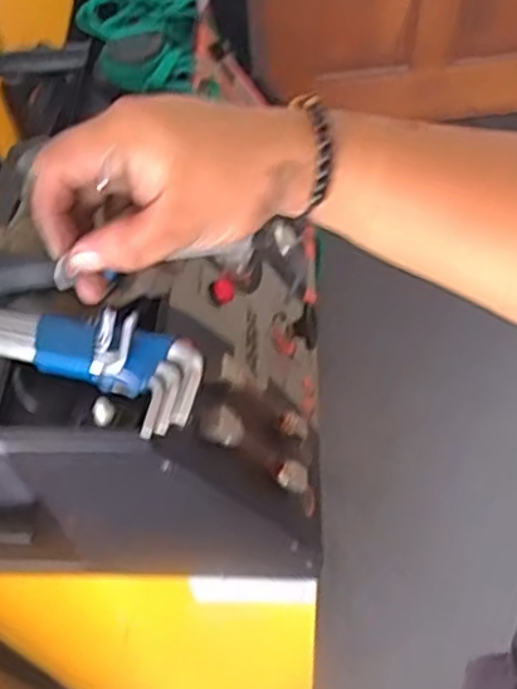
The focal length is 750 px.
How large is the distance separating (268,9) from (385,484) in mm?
994

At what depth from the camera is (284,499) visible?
55.6cm

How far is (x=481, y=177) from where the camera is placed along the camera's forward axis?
35.8 centimetres

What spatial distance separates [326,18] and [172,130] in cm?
146.2

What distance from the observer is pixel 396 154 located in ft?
1.16

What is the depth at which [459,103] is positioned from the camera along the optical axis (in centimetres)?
177.9

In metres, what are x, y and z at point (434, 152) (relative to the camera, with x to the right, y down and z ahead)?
(0.082, -0.089, 0.355)

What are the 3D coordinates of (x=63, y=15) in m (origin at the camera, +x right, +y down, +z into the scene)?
(-0.369, -0.622, 1.413)

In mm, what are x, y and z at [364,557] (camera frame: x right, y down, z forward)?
(180, 363, 1289)

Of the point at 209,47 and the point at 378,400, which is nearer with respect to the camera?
the point at 209,47

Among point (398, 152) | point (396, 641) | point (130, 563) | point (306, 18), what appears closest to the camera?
point (398, 152)

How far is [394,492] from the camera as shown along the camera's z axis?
132.8 centimetres

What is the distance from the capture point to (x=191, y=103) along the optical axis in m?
0.33

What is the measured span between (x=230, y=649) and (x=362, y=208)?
3.095 ft

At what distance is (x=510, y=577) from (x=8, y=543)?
39.17 inches

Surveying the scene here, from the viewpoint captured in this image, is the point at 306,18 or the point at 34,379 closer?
the point at 34,379

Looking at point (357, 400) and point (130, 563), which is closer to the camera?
point (130, 563)

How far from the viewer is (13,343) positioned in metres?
0.45

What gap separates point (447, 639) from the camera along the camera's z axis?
4.164 ft

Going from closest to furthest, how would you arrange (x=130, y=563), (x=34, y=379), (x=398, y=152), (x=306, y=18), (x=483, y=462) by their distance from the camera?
(x=398, y=152) < (x=34, y=379) < (x=130, y=563) < (x=483, y=462) < (x=306, y=18)

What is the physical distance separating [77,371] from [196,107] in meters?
0.18

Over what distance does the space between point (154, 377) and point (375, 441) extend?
3.107 ft

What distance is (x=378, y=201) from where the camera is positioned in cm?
35.8
